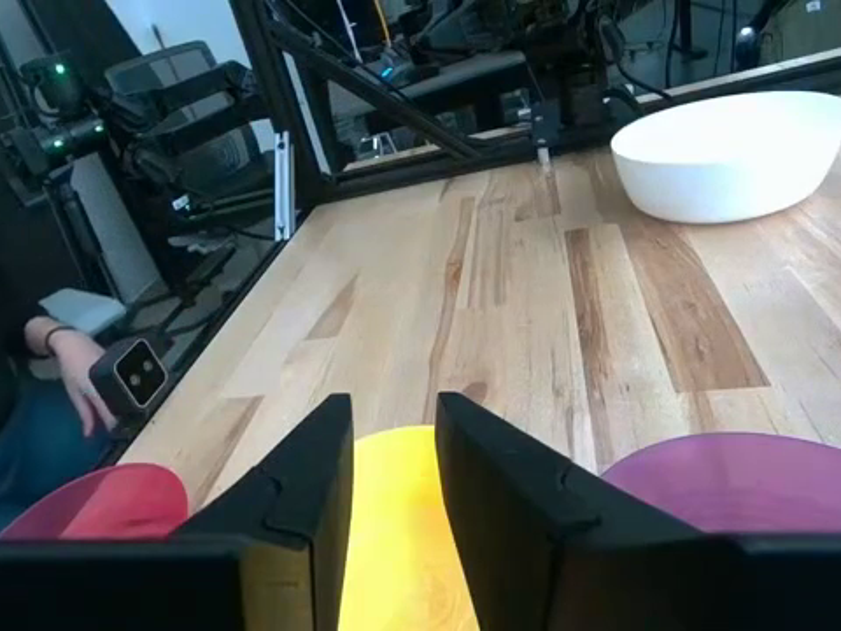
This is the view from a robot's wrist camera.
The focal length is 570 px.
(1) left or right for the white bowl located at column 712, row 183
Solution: right
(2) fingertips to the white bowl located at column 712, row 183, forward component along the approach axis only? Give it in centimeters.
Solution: 32.2 cm
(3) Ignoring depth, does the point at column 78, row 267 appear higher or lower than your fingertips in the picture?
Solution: higher
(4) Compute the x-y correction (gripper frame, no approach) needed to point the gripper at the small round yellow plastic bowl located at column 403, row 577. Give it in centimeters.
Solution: right 1.4 cm / down 14.4 cm
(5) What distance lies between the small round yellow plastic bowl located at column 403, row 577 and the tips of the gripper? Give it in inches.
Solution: 7.0 in
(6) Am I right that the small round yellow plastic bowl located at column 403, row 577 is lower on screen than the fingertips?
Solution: yes
